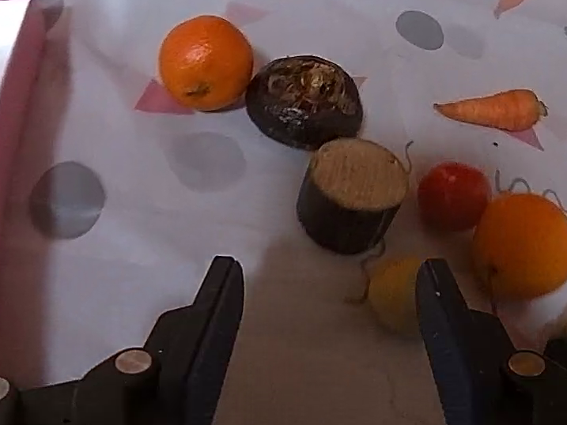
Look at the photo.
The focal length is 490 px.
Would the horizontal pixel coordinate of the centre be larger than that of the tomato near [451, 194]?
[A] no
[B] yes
A
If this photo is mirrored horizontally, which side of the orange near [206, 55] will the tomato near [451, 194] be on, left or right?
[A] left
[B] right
A
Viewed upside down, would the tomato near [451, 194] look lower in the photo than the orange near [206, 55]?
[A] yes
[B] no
B
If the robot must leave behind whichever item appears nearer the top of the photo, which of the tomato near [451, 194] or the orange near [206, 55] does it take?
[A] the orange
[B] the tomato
B
